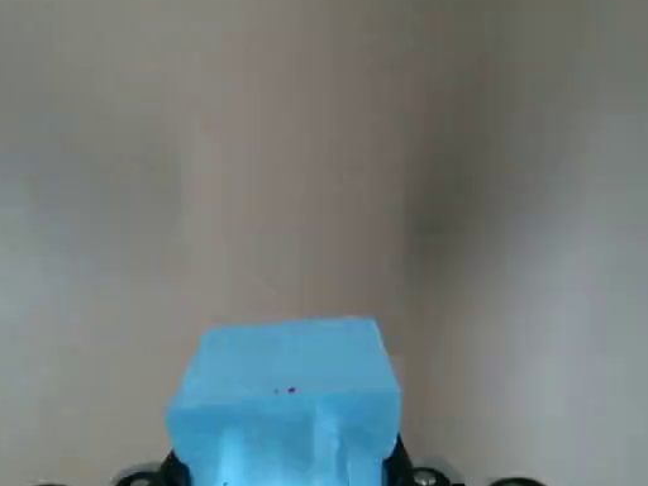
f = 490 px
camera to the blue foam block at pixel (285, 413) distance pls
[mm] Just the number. 119
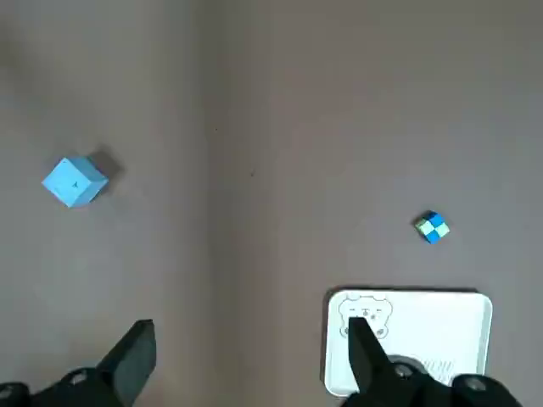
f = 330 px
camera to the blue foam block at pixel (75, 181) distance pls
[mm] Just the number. 538
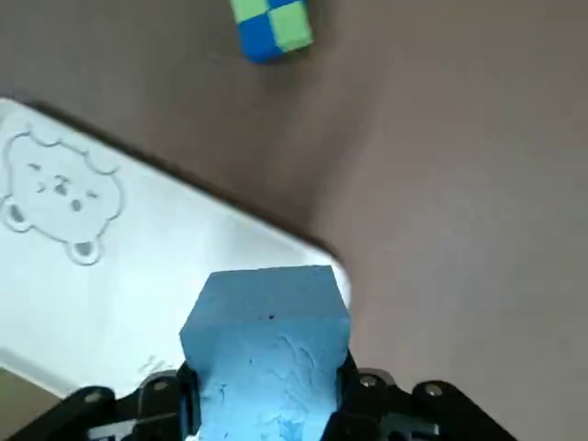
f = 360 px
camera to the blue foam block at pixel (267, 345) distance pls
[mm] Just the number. 116
